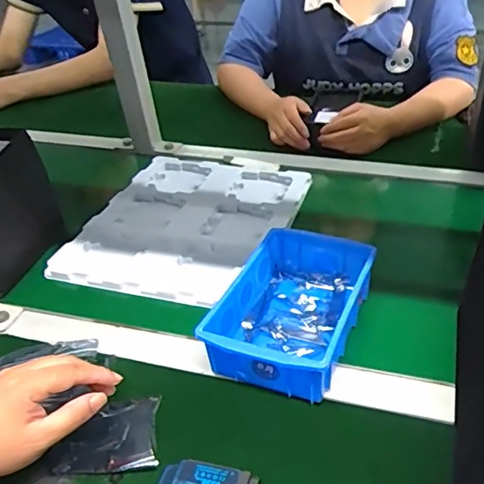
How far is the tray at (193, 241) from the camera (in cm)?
72.8
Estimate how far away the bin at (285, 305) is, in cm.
54.1
